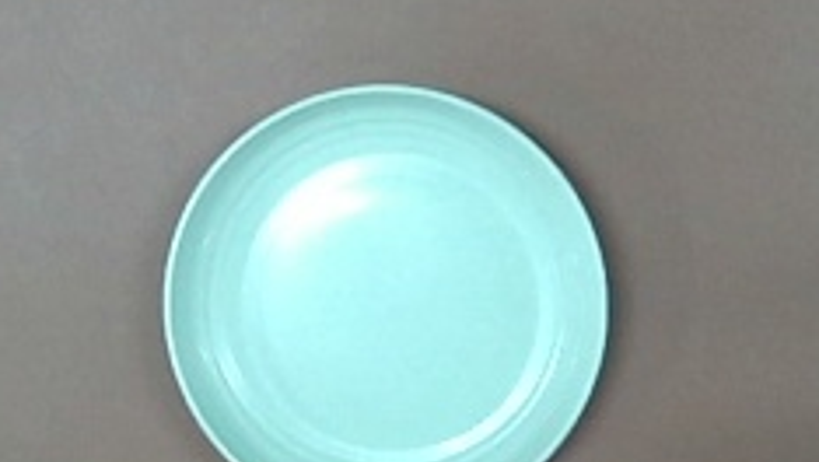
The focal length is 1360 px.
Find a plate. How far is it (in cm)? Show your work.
Location: (386, 281)
Endpoints: (166, 306), (607, 306)
Span in pixels = 607 - 166 = 441 px
Real span: about 19.9 cm
Distance from the camera = focal length * real span / span in pixels = 1360 * 19.9 / 441 = 61.4 cm
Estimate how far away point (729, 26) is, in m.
0.615
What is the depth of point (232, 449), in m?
0.621
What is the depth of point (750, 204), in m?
0.623
